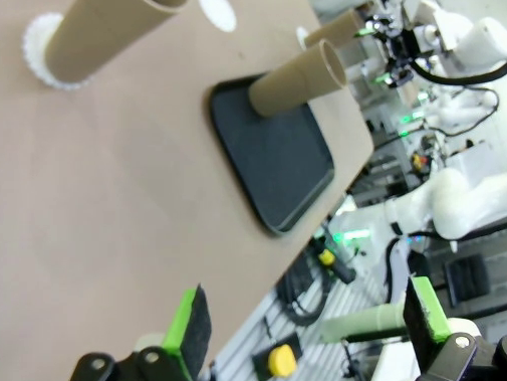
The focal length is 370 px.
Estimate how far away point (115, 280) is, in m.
0.327
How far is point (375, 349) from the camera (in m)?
1.002
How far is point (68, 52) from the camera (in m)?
0.301
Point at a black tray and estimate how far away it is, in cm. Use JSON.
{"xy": [279, 156], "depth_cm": 65.8}
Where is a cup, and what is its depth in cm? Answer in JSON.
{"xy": [314, 74], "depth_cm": 55.2}
